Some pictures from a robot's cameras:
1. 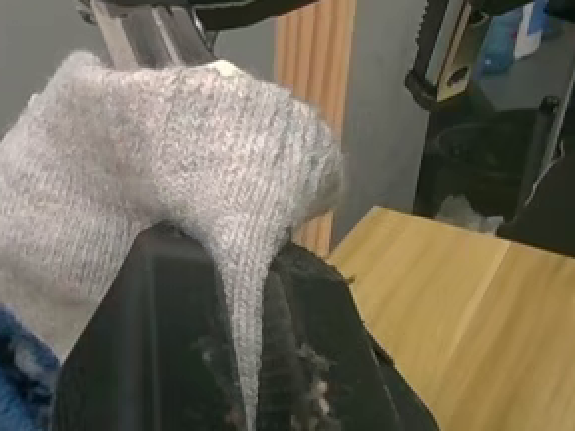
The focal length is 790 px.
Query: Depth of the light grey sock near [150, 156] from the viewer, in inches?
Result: 3.7 inches
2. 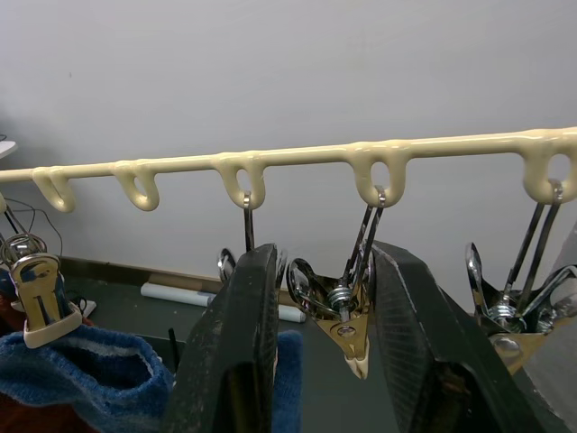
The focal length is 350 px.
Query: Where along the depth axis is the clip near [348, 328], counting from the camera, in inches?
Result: 4.4 inches
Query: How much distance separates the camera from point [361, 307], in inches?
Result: 4.1 inches
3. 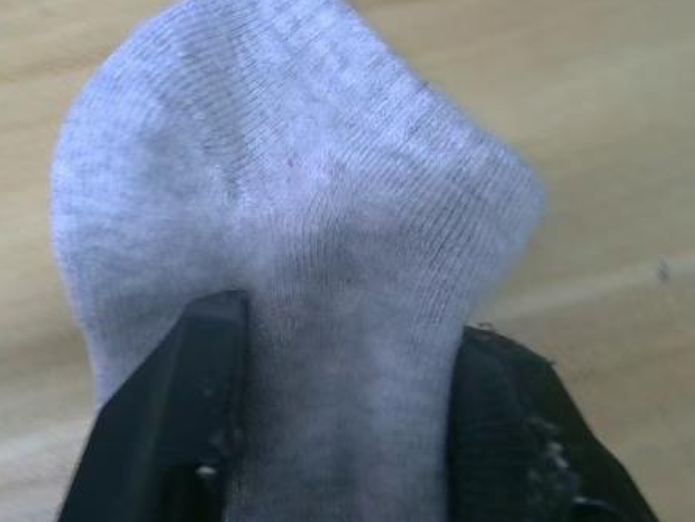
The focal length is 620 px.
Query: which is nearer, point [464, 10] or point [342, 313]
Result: point [342, 313]
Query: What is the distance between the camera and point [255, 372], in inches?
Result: 3.5 inches
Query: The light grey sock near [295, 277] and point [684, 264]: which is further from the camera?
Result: point [684, 264]
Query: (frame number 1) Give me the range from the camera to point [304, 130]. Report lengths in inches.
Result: 3.6 inches
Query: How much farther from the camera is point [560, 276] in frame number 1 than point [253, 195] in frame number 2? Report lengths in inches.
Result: 15.6 inches
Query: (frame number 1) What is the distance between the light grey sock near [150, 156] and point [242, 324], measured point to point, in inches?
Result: 1.1 inches
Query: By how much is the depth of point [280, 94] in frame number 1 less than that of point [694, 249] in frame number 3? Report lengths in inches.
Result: 1.1 inches
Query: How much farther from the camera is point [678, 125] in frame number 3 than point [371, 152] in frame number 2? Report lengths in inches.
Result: 1.3 inches
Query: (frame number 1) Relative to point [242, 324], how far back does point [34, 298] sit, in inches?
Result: 1.3 inches
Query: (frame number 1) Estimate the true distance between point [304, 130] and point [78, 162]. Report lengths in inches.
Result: 1.3 inches
